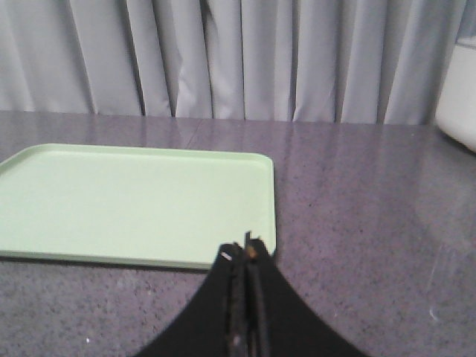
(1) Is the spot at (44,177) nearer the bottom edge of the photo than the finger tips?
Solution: no
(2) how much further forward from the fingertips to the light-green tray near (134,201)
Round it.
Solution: 30 cm
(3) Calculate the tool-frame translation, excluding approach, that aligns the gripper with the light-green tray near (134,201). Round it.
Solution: left 13 cm / down 12 cm
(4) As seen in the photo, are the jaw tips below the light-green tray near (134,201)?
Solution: yes
